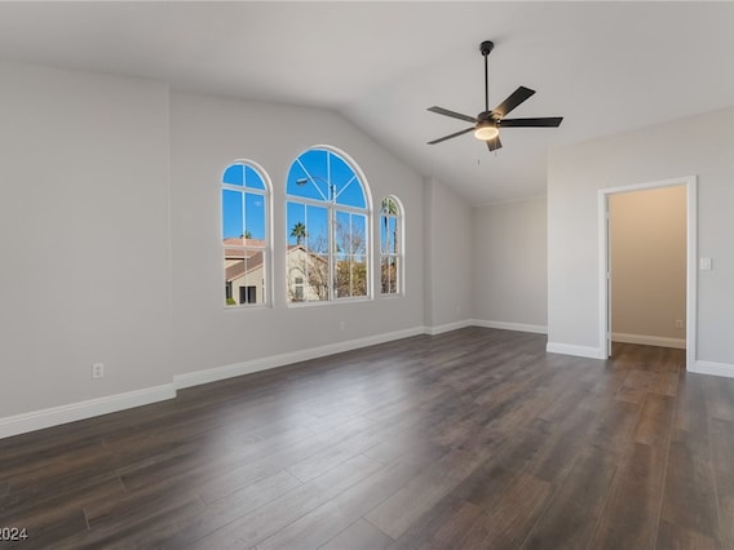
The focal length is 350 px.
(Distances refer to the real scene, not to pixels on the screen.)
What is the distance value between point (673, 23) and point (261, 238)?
4.51 metres

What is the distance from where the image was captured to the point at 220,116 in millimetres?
4053

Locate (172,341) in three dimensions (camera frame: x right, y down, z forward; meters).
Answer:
(-2.04, 0.70, 3.66)

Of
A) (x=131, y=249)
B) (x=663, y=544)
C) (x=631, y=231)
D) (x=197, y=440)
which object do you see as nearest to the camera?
(x=663, y=544)

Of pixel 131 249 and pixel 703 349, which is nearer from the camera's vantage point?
pixel 131 249

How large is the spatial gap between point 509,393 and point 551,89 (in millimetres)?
3346

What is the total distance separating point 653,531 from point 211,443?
266 cm

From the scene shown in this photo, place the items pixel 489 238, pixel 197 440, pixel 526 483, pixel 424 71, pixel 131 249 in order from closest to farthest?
pixel 526 483 < pixel 197 440 < pixel 131 249 < pixel 424 71 < pixel 489 238

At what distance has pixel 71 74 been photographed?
3018 mm

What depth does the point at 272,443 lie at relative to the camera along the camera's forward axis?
254 centimetres

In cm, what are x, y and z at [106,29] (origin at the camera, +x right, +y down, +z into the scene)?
(-192, -182, 258)

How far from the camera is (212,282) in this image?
3.99 meters

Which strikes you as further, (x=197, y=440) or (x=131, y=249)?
(x=131, y=249)

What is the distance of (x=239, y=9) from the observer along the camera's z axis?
2.61 m

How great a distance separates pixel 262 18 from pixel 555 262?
4.66 meters

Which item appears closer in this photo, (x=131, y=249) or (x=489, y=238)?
(x=131, y=249)

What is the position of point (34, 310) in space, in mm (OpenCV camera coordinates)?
(-2717, 290, 2852)

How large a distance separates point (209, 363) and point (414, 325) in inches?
147

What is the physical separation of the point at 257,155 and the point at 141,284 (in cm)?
206

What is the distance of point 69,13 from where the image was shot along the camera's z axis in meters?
2.37

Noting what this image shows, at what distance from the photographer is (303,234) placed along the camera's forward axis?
5.00 metres

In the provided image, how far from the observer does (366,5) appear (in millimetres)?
2752

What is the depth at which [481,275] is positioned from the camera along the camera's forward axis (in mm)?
7643
